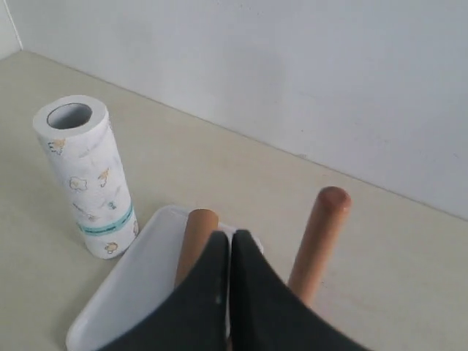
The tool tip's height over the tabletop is 40.6 centimetres.
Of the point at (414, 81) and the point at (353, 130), the point at (353, 130) is lower.
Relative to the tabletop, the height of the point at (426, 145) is 12.8 centimetres.
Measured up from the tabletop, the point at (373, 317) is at 0.0 centimetres.
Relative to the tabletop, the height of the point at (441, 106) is 20.3 centimetres.
